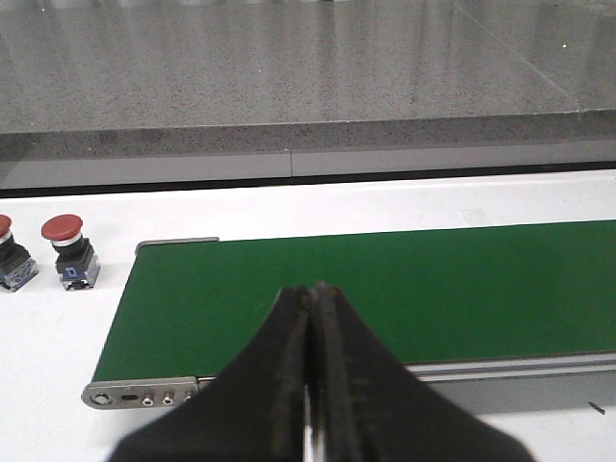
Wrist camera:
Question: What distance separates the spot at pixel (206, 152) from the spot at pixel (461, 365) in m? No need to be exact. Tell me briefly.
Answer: Somewhere around 0.42m.

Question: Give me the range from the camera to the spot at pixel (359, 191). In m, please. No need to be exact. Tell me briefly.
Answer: Depth: 0.65m.

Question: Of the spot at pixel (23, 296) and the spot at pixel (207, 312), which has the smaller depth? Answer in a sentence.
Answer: The spot at pixel (207, 312) is in front.

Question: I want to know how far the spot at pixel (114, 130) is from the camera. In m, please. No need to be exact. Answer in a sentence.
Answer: It's about 0.60m away.

